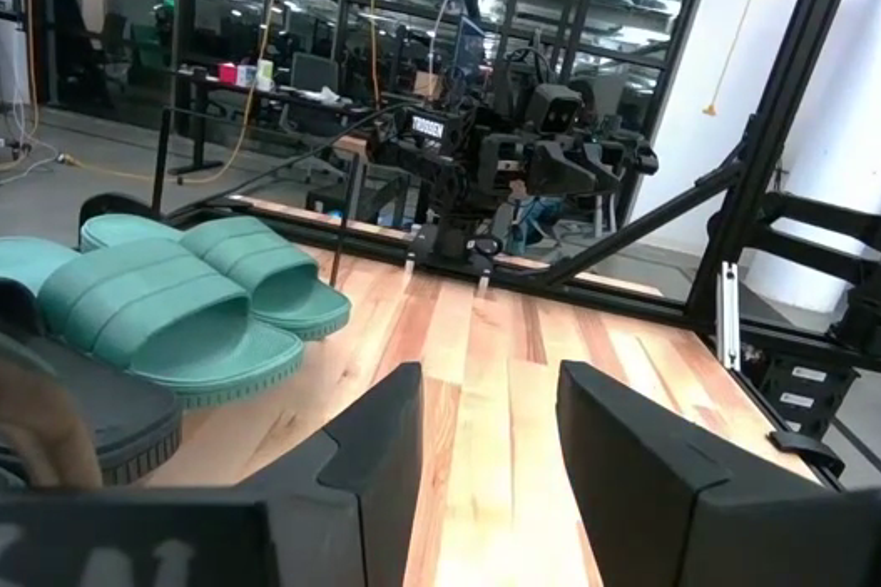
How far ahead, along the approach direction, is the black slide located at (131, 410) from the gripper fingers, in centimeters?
12.6 centimeters

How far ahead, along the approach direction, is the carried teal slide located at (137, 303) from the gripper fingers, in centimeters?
18.8 centimeters

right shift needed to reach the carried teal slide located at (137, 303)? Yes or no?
No

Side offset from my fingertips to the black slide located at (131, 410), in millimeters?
Left by 162 millimeters

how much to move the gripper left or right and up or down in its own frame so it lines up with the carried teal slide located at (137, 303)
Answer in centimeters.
Left by 18.6 centimeters, then down by 5.6 centimeters

